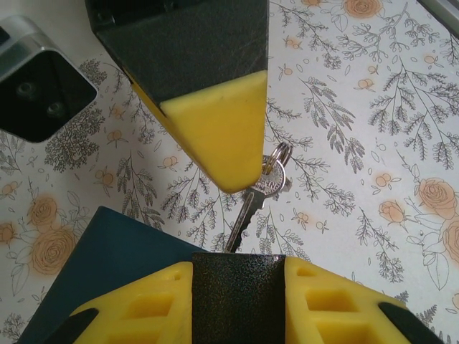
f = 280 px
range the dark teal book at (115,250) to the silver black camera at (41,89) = 7.6 centimeters
